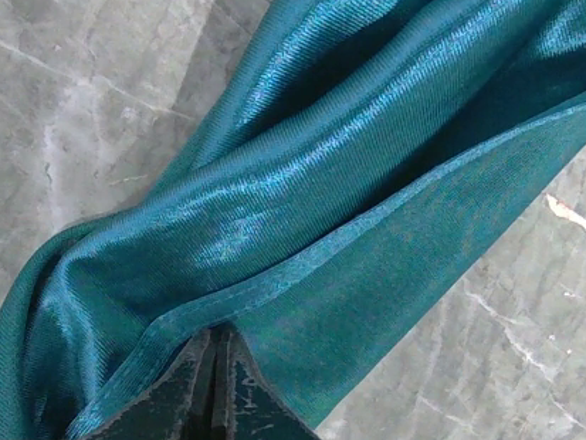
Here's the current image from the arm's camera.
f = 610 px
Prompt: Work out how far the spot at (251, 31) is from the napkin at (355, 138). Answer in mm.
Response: About 36 mm, straight-line.

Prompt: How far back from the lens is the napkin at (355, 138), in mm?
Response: About 126 mm from the camera.

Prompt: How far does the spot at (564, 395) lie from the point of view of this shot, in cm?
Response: It's roughly 19.4 cm from the lens.

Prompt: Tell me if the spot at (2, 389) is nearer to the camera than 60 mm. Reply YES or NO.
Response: NO

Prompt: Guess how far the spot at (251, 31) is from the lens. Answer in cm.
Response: 13.9 cm from the camera.

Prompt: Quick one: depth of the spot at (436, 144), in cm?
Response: Around 13.8 cm.

